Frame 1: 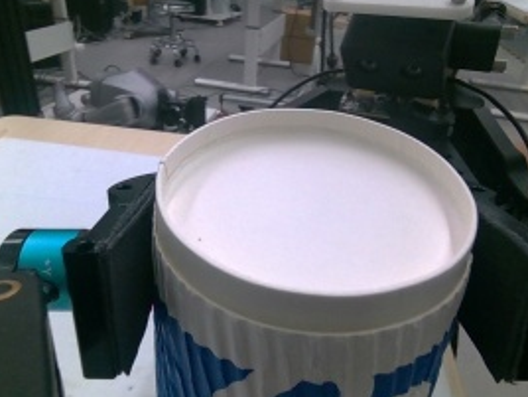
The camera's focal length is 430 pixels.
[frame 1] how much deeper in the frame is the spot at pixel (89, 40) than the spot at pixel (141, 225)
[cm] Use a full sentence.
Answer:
The depth of the spot at pixel (89, 40) exceeds that of the spot at pixel (141, 225) by 343 cm.
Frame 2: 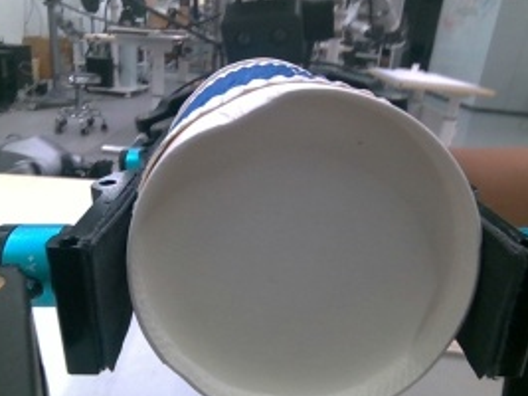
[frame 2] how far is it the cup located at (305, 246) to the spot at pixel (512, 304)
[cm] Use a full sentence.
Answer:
The distance from the cup located at (305, 246) to the spot at pixel (512, 304) is 3 cm.
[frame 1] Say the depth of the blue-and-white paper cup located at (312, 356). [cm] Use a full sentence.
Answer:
Relative to the camera, the blue-and-white paper cup located at (312, 356) sits at a depth of 6 cm.
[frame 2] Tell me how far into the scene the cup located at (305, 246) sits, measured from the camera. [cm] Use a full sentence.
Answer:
From where the picture was taken, the cup located at (305, 246) is about 7 cm away.
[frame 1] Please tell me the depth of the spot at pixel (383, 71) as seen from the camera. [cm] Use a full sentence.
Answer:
The spot at pixel (383, 71) is at a depth of 17 cm.
